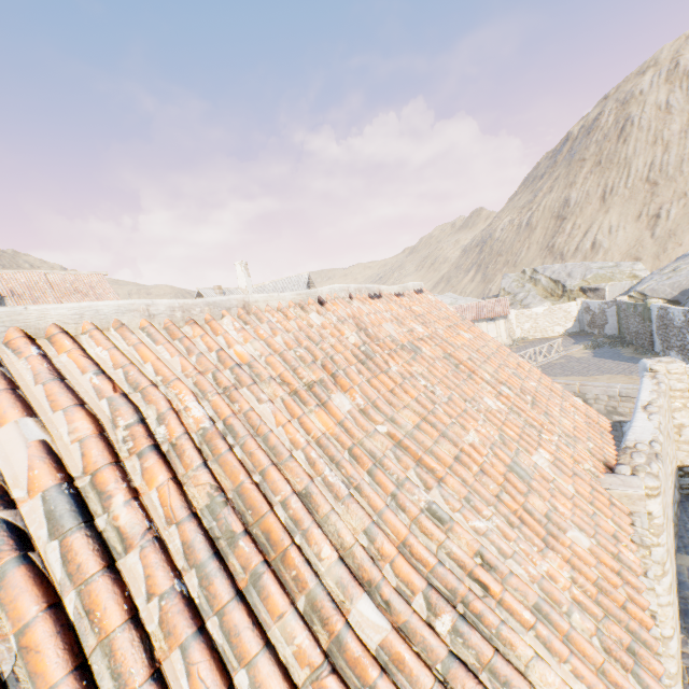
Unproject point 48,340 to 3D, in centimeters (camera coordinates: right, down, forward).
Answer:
(-184, -2, 215)

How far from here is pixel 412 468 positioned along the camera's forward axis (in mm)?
2730

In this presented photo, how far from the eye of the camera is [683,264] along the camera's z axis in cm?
2630

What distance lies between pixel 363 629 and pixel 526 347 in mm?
32849

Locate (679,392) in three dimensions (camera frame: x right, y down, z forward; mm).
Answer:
(7761, 1109, 7973)

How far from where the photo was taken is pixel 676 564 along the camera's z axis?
643 centimetres

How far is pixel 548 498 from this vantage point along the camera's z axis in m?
3.28

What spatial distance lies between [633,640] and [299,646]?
8.03ft

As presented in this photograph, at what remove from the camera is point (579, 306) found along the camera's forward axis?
32.3m

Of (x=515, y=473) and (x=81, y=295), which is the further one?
(x=81, y=295)

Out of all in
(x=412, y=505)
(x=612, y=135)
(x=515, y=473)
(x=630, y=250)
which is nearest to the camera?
(x=412, y=505)

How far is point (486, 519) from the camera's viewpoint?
2.70 metres

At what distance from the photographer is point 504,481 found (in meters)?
3.14

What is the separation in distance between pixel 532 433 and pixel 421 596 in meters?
2.95

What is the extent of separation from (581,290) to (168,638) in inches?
1604

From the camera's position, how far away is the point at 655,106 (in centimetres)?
6147

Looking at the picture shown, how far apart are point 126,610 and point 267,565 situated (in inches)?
22.9

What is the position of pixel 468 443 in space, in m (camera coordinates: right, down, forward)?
(1.25, 0.99, 3.46)

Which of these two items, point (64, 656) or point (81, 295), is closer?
point (64, 656)

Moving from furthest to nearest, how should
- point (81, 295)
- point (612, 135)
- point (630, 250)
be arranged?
point (612, 135)
point (630, 250)
point (81, 295)

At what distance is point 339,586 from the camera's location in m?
1.78

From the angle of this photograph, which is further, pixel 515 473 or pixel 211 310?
pixel 515 473

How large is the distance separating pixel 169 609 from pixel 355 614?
88 centimetres
